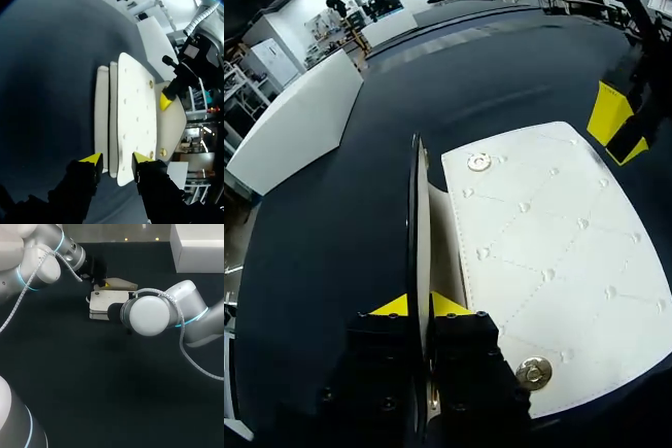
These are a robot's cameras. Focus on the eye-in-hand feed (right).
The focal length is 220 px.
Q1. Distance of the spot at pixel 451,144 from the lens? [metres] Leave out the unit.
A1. 0.281

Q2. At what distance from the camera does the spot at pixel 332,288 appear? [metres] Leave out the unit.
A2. 0.229

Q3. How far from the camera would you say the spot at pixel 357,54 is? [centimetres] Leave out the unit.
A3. 337.4

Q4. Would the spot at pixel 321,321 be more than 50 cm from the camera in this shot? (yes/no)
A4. No.

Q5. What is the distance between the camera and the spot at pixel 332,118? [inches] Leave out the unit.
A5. 14.9

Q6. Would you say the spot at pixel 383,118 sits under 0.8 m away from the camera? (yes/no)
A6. Yes.

